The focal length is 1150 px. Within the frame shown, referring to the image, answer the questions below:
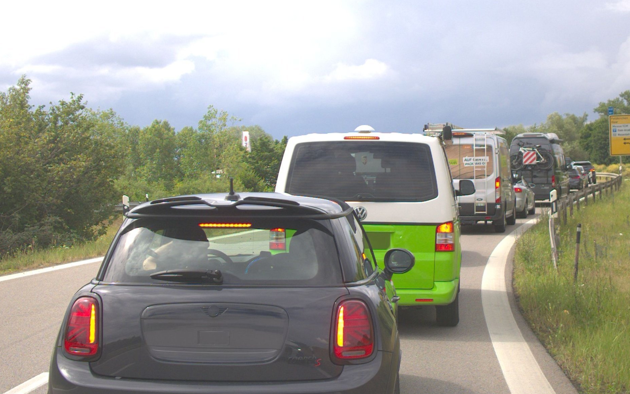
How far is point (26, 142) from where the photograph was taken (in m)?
30.9

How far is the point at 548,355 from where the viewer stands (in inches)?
386

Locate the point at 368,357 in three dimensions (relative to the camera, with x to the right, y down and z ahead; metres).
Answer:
(0.24, 0.73, 5.31)

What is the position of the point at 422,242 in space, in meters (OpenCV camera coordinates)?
(1.00, 0.42, 10.76)

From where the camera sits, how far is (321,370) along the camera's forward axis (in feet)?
17.0

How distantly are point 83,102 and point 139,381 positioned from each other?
29.4 m

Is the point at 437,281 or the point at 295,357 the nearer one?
the point at 295,357

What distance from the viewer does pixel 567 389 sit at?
8405mm

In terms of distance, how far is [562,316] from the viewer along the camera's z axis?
1219 cm

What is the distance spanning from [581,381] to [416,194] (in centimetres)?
279

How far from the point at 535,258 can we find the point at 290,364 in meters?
13.9

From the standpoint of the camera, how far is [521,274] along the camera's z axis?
17.6 meters

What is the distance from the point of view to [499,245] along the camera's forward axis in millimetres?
24087

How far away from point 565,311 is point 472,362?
10.4 ft

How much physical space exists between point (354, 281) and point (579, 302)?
811 centimetres

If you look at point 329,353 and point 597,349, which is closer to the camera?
point 329,353

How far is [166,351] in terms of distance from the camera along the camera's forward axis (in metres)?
5.29

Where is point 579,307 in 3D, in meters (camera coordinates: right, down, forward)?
(2.93, 1.22, 12.79)

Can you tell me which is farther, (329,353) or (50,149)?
(50,149)

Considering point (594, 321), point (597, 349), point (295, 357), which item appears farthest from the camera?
point (594, 321)

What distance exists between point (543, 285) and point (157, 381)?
415 inches

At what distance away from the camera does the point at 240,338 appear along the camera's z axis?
5344 millimetres

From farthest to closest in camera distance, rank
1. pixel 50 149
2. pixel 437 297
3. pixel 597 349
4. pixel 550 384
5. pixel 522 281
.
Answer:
1. pixel 50 149
2. pixel 522 281
3. pixel 437 297
4. pixel 597 349
5. pixel 550 384
